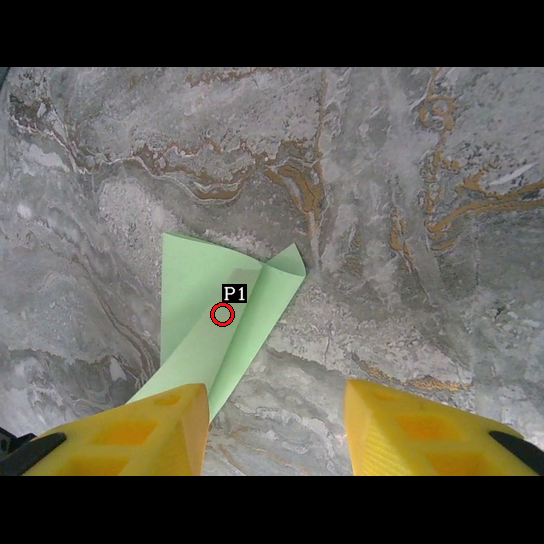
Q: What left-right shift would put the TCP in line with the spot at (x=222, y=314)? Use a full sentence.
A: To be in line with the spot at (x=222, y=314), the fingertips should slide 26 millimetres left.
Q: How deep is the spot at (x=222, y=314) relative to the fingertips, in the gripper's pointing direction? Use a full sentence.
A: In the gripper's forward direction, the gap from the tips to the spot at (x=222, y=314) measures 71 millimetres.
